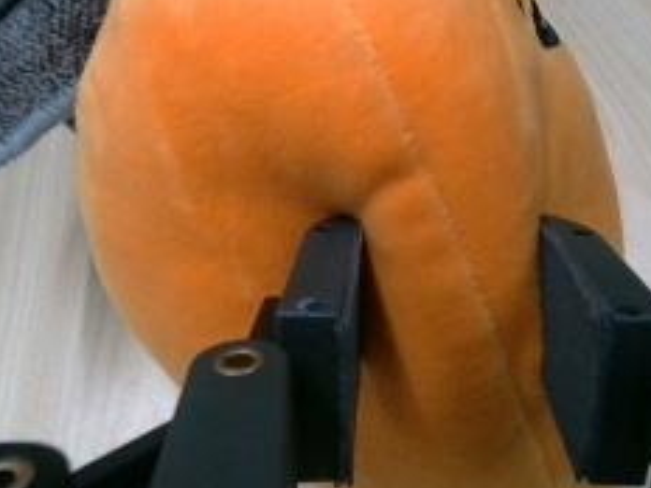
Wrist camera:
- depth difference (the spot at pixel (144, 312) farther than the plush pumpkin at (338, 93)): 2.6 centimeters
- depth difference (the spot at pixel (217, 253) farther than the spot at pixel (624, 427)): 2.6 centimeters
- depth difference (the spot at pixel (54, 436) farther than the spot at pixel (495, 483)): 8.7 centimeters
